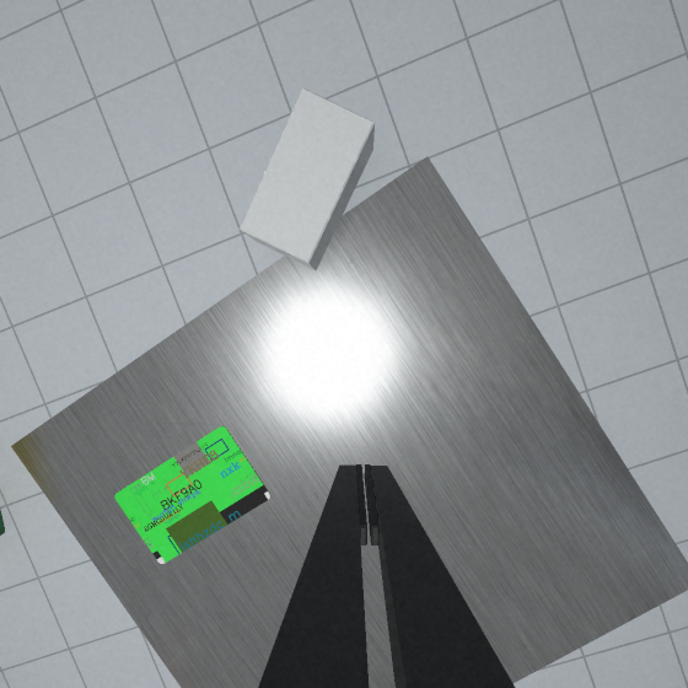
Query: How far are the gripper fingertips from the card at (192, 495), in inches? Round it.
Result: The separation between the fingertips and the card at (192, 495) measures 5 in.
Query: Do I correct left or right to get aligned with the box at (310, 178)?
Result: Relative to the gripper, the box at (310, 178) is on the left.
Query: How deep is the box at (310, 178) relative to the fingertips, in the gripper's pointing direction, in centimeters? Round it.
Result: Ignoring sideways offset, the box at (310, 178) is ahead of the fingertips along the gripper's pointing direction by 5 cm.
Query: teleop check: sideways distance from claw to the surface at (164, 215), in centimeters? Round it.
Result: The side-to-side move that centers the gripper on the surface at (164, 215) is 12 cm to the left.
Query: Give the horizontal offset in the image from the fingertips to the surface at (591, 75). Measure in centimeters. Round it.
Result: The lateral offset of the surface at (591, 75) from the gripper fingertips is 13 cm to the right.
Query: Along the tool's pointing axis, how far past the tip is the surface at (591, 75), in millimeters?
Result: Projected onto the approach axis, the distance from the fingertips to the surface at (591, 75) comes to 73 mm.
